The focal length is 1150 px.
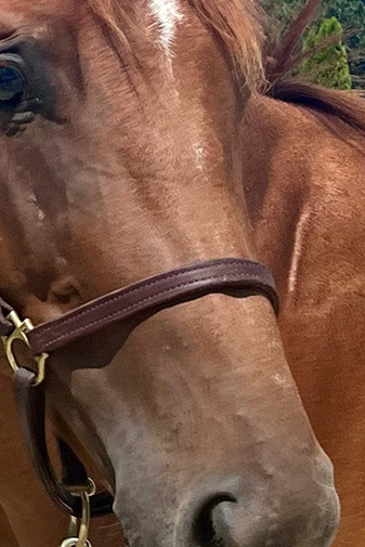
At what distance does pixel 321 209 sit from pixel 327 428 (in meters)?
0.36

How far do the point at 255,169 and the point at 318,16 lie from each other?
0.47 meters

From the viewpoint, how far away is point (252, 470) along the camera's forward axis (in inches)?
51.4

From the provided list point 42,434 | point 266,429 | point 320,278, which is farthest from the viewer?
point 320,278

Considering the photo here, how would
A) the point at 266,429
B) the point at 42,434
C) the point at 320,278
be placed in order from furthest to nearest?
the point at 320,278 → the point at 42,434 → the point at 266,429

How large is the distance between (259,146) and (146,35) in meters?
0.42

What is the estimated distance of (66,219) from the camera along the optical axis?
4.81ft

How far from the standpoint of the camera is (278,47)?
2.02m

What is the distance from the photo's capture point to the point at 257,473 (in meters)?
1.30

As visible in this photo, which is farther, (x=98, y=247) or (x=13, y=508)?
(x=13, y=508)

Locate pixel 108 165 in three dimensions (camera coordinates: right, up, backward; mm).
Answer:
(-93, 137, -1441)

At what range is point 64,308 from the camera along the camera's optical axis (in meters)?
1.49

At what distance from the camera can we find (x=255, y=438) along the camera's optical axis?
4.32 ft

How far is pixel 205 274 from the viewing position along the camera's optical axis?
138 centimetres

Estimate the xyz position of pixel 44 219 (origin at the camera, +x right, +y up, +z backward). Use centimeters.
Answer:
(-18, 7, -149)

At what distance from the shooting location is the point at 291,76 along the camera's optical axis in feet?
6.90

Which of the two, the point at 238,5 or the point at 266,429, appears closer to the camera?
the point at 266,429

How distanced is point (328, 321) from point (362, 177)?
11.3 inches

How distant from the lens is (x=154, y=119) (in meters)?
1.45

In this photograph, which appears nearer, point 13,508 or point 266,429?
point 266,429

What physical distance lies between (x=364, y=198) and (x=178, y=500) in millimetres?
783

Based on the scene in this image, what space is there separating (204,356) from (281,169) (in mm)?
594

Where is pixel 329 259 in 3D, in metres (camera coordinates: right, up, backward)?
(0.24, 0.02, -1.86)
